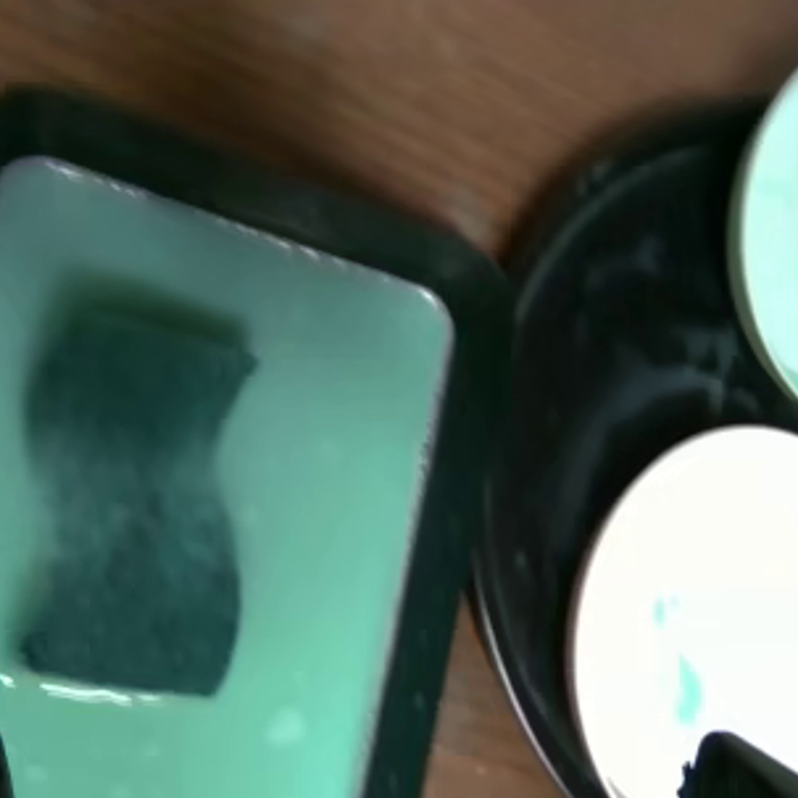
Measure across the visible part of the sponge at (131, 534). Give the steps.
Real span ~ 12.3 cm
Edge pixels: (122, 687), (144, 317)
Apparent span = sqrt((144 - 122)**2 + (687 - 317)**2) = 371 px
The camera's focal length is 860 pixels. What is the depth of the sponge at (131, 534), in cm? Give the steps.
Depth = focal length * real span / apparent span = 860 * 12.3 / 371 = 28.5 cm
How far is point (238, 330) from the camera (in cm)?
30.2
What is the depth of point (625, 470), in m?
0.356
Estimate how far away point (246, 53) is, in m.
0.318
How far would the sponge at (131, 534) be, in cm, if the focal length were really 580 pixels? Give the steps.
Depth = focal length * real span / apparent span = 580 * 12.3 / 371 = 19.2 cm
